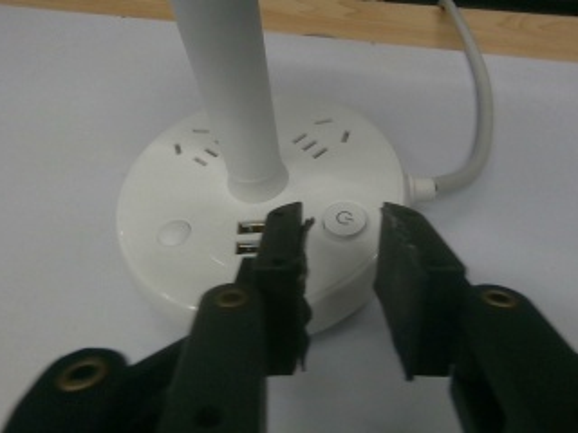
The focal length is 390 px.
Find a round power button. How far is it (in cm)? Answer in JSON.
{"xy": [345, 221], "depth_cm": 14.2}
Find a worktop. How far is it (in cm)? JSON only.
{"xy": [29, 109], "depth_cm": 24.8}
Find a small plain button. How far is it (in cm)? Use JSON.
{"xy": [174, 235], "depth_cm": 14.6}
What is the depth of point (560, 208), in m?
0.178
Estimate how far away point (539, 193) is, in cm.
18.4
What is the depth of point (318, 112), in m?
0.181
